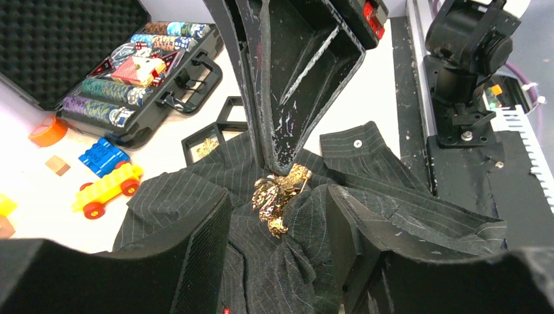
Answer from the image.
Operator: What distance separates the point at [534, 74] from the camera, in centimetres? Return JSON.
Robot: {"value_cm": 42.5}
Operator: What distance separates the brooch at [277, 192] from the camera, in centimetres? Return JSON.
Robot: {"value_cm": 14.7}
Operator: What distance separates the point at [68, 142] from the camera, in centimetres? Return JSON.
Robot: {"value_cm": 58.0}
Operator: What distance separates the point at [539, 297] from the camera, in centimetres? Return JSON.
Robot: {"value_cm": 3.1}
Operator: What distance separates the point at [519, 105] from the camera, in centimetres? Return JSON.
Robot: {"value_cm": 40.3}
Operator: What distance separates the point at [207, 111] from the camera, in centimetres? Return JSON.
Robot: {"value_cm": 54.3}
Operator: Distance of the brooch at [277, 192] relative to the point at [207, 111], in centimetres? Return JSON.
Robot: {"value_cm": 43.3}
